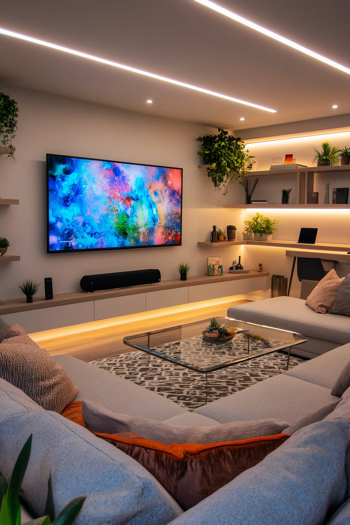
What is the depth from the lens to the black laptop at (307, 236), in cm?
589.1
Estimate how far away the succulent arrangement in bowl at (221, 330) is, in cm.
324.6
